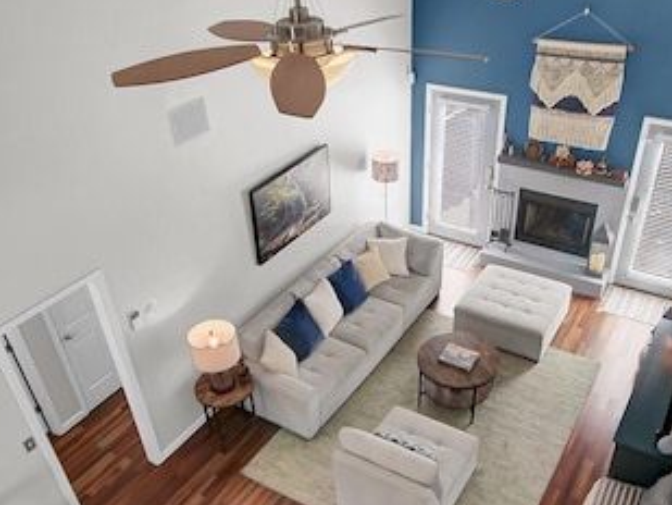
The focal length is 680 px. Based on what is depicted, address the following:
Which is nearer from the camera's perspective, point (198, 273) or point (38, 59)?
point (38, 59)

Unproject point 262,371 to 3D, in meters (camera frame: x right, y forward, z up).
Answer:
(-0.63, 5.93, -1.05)

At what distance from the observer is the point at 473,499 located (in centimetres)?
532

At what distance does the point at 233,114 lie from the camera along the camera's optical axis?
18.5ft

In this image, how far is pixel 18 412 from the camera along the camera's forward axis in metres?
4.35

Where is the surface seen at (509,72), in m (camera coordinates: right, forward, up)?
(1.92, 7.45, 1.94)

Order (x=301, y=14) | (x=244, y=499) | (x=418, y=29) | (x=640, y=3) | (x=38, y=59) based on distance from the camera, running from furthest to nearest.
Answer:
(x=418, y=29), (x=640, y=3), (x=244, y=499), (x=38, y=59), (x=301, y=14)

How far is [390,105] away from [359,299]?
237cm

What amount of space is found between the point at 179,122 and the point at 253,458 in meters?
2.85

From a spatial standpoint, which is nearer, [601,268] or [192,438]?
[192,438]

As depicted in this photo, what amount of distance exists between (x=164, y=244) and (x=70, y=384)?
1.89 meters

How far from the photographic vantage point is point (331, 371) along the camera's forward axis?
6143 mm

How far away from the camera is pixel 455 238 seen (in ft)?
28.9

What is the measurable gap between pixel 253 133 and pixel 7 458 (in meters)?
3.10

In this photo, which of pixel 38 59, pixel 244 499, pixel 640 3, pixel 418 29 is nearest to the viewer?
pixel 38 59

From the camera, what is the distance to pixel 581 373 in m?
6.54

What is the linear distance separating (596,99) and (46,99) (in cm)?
522

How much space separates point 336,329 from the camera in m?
6.68

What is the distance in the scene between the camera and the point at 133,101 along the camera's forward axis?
15.5ft

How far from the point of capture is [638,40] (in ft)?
21.7

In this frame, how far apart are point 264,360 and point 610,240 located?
410 centimetres

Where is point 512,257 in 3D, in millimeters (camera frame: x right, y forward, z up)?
(2125, 8000, -77)
